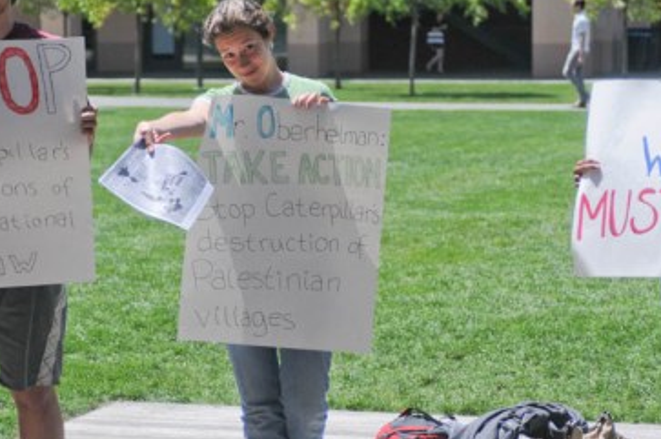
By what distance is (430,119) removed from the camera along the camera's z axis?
94.4 feet

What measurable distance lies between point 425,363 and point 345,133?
4.21 m

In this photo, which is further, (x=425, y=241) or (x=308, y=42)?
(x=308, y=42)

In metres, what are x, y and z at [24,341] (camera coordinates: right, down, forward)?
(-0.97, 0.39, 6.10)

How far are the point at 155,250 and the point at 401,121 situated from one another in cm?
1398

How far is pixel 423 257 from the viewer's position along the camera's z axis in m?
14.1

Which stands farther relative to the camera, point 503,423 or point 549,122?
point 549,122

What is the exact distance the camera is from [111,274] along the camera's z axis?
13.4 m

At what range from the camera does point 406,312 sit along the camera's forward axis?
1176cm

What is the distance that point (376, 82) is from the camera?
145 feet

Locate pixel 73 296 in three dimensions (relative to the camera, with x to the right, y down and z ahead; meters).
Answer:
(-1.67, 0.50, 12.49)

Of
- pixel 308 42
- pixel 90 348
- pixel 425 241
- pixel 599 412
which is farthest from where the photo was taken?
pixel 308 42

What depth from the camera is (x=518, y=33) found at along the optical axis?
52.0 meters

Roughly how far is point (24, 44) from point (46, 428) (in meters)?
1.24

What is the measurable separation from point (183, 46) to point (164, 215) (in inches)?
1853

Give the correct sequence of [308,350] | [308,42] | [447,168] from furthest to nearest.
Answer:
[308,42], [447,168], [308,350]

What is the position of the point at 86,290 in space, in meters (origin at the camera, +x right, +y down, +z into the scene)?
(-1.62, 0.47, 12.71)

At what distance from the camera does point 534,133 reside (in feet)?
83.2

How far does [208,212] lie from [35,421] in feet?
2.90

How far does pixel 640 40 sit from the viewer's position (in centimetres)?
4688

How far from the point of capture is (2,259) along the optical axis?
6.12 meters

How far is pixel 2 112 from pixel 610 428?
2.68m

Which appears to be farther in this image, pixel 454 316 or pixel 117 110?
pixel 117 110
